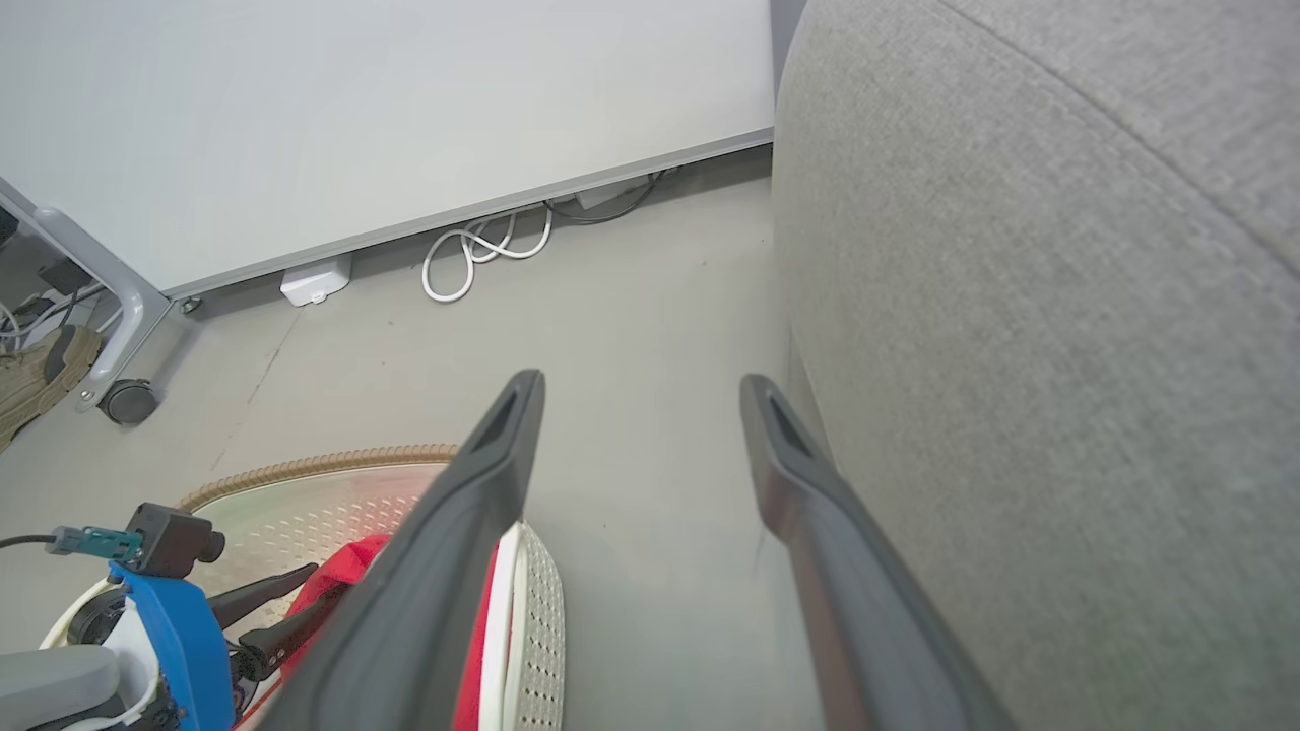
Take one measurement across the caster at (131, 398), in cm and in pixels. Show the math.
Physical size ≈ 6.5 cm
Edges: (111, 419), (149, 382)
Size in the image = √((149 - 111)² + (419 - 382)²) = 53 px
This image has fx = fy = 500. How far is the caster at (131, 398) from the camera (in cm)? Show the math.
Depth = focal length × physical size / size in the image = 500 × 6.5 / 53 = 61.3 cm
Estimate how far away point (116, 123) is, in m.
0.523
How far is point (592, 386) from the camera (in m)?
0.521
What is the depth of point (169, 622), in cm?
22.2
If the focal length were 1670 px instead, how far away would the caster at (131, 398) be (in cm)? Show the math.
Depth = focal length × physical size / size in the image = 1670 × 6.5 / 53 = 204.8 cm
